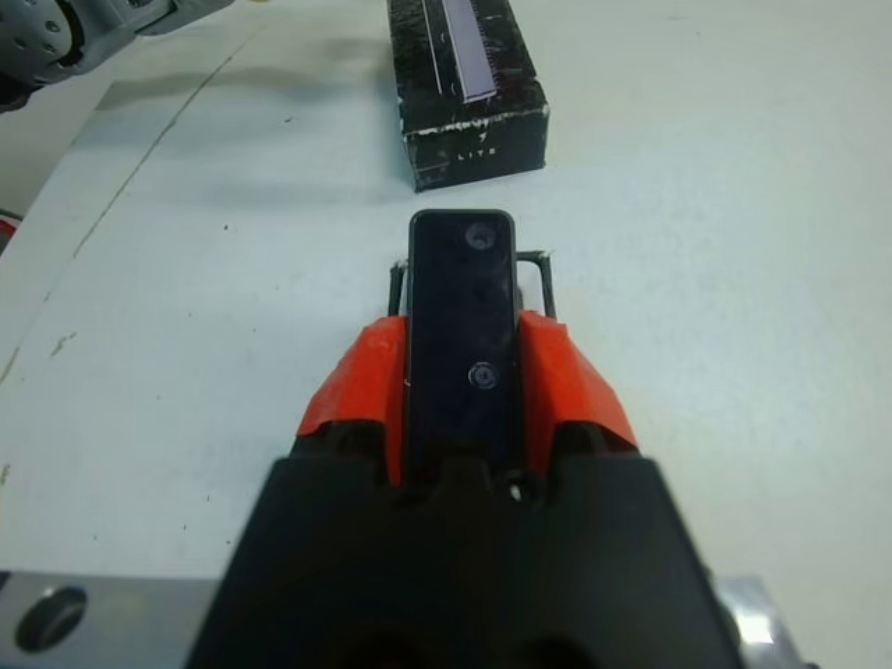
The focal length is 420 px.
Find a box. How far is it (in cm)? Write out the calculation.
Location: (471, 98)
Endpoints: (398, 96), (535, 78)
Span in the image = sqrt((535 - 398)**2 + (96 - 78)**2) = 138 px
Physical span ~ 5.5 cm
Distance from the camera = focal length * physical span / span in the image = 420 * 5.5 / 138 = 16.7 cm
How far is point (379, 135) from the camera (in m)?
0.195
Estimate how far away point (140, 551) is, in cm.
12.3
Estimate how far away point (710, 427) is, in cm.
12.8
